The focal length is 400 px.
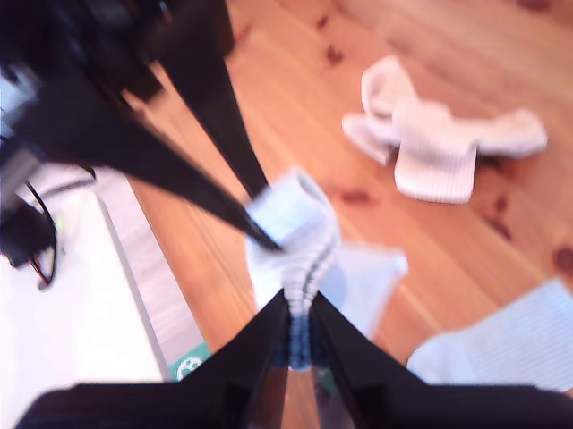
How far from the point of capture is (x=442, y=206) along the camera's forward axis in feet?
1.261

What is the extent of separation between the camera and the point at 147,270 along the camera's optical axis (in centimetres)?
44.2

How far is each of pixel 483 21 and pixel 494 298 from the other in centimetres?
34.3

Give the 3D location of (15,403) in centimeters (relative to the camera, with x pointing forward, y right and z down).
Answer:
(38.1, -26.2, 17.7)

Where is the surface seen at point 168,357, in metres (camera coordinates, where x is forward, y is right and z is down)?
(0.386, -0.118, 0.134)

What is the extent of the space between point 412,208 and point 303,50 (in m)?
0.289

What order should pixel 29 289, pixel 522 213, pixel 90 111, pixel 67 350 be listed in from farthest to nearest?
1. pixel 29 289
2. pixel 67 350
3. pixel 522 213
4. pixel 90 111

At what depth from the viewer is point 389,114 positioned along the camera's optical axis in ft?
1.245

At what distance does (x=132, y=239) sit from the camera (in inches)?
18.50

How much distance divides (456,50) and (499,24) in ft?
0.198

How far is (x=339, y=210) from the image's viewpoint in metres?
0.413

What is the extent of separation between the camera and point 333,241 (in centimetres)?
15.0

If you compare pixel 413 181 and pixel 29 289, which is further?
pixel 29 289

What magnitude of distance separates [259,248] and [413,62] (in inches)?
16.28

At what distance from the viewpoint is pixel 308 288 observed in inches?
4.75

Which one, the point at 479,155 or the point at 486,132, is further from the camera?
the point at 479,155

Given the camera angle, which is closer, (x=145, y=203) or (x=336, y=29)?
(x=145, y=203)

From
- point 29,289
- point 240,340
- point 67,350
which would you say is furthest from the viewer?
point 29,289

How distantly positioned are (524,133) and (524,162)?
0.150ft

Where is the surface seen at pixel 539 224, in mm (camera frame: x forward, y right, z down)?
(352, 213, 7)

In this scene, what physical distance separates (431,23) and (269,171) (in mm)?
279

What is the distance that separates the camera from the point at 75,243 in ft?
1.531

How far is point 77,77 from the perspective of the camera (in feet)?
0.401
